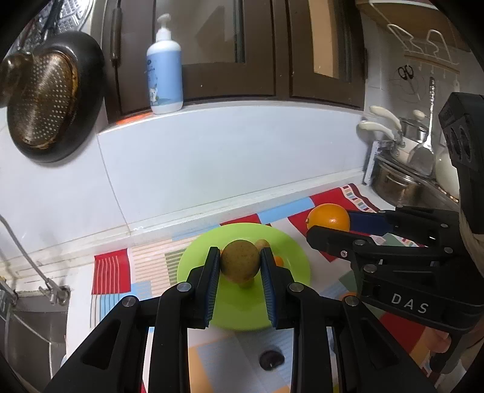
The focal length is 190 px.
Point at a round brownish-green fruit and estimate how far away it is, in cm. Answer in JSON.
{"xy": [240, 265], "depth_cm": 10.9}
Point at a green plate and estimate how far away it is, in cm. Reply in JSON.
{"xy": [239, 314], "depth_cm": 22.8}
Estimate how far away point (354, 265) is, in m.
0.09
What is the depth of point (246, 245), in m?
0.12
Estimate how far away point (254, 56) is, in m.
0.30
